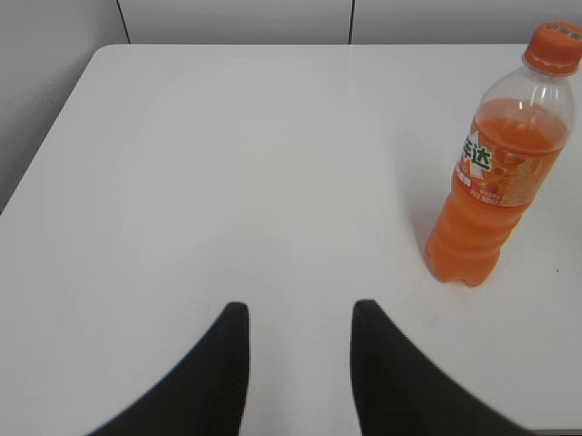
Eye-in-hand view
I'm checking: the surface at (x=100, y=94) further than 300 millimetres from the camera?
Yes.
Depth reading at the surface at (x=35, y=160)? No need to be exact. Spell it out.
Five hundred twenty-three millimetres.
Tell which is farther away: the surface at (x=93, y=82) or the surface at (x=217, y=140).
The surface at (x=93, y=82).
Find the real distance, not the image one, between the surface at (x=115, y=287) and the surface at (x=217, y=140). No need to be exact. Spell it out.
Two hundred sixteen millimetres.
